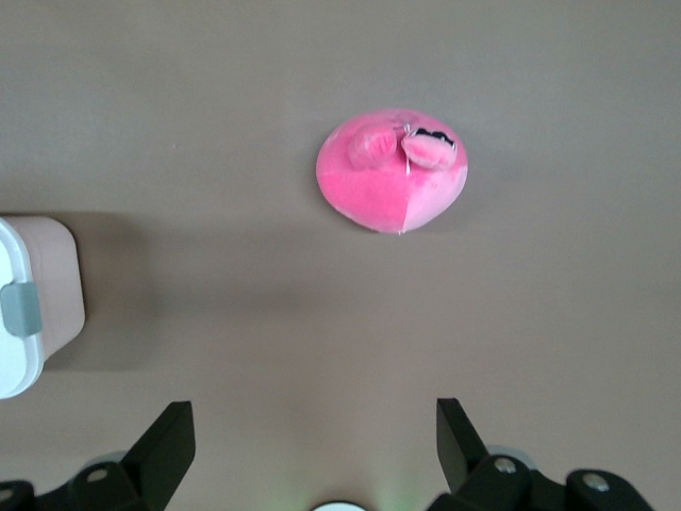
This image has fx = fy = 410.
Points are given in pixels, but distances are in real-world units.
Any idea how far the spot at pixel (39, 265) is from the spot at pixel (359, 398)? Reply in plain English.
I get 0.491 m.
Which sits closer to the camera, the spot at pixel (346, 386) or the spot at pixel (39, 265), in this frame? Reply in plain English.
That would be the spot at pixel (39, 265).
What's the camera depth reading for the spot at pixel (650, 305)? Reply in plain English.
I'd estimate 0.629 m.
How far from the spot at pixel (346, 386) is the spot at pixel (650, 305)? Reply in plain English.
I get 0.490 m.
